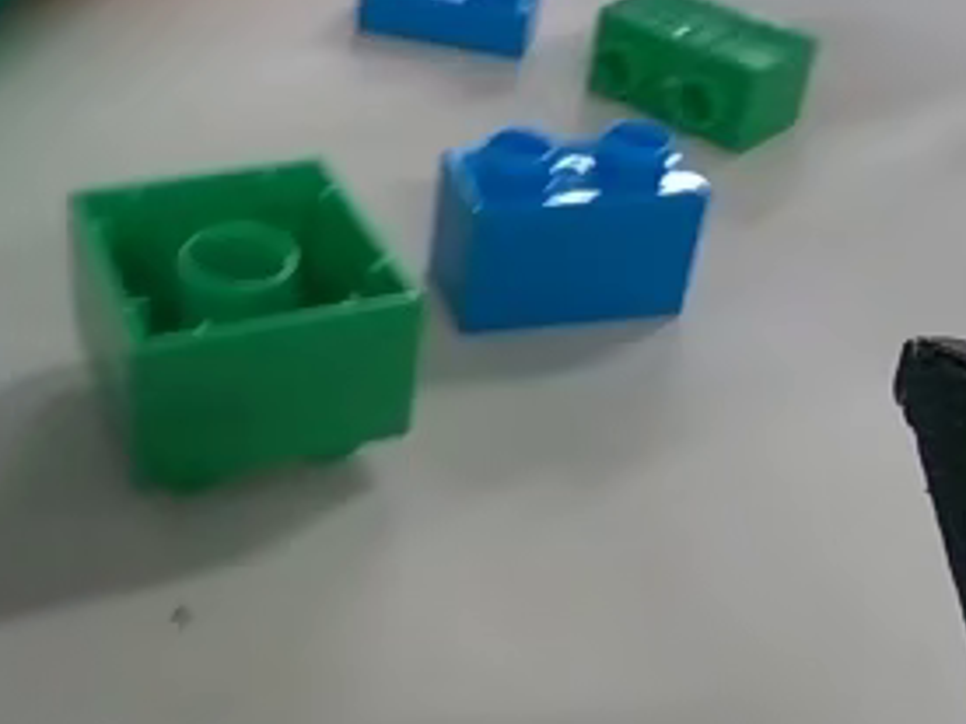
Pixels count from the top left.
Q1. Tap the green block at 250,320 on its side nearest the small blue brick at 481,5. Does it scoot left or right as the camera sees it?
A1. Left

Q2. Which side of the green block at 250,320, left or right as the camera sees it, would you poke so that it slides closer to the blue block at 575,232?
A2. Left

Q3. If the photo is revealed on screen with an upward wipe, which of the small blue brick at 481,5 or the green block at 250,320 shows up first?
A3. The green block

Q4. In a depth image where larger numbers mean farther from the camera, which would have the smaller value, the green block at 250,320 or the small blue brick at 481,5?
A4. The green block

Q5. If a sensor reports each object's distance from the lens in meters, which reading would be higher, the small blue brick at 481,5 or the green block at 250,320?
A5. The small blue brick

